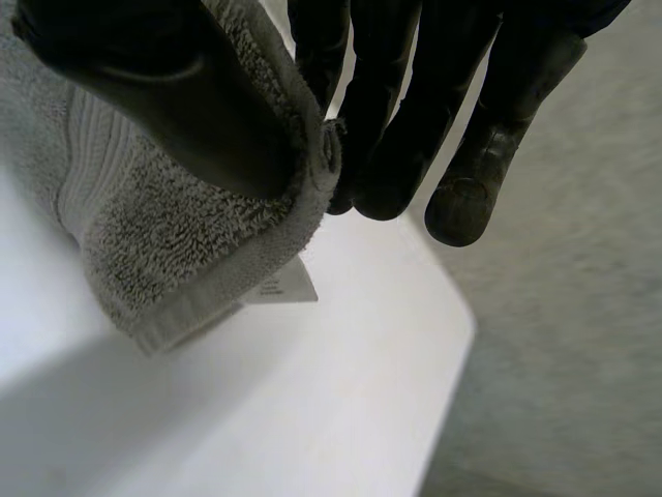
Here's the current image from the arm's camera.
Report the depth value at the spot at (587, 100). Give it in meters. approx. 0.587 m
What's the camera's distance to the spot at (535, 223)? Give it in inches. approx. 26.5 in
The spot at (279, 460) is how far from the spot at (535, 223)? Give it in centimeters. approx. 55.6 cm
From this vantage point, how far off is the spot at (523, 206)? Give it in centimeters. approx. 67.4 cm
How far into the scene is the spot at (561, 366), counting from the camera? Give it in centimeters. approx. 72.6 cm
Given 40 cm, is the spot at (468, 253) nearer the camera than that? no
